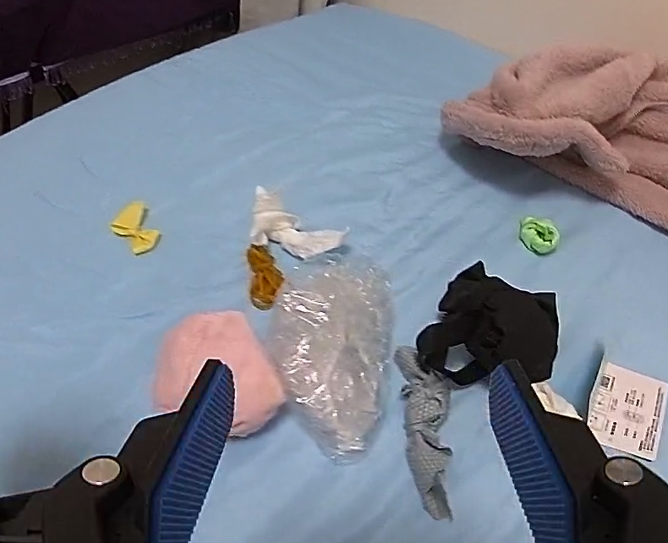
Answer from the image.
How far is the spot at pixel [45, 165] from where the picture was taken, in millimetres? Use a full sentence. From where the picture was taken, the spot at pixel [45, 165] is about 624 mm away.
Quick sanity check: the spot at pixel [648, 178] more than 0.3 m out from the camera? Yes
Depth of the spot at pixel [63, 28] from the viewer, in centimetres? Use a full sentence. In this image, the depth of the spot at pixel [63, 28] is roughly 80.9 cm.
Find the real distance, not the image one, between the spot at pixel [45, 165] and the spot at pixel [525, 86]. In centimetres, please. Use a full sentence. The segment joining the spot at pixel [45, 165] and the spot at pixel [525, 86] has a length of 61.3 cm.
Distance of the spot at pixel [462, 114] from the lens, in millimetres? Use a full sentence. The depth of the spot at pixel [462, 114] is 548 mm.
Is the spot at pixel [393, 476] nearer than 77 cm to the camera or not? Yes
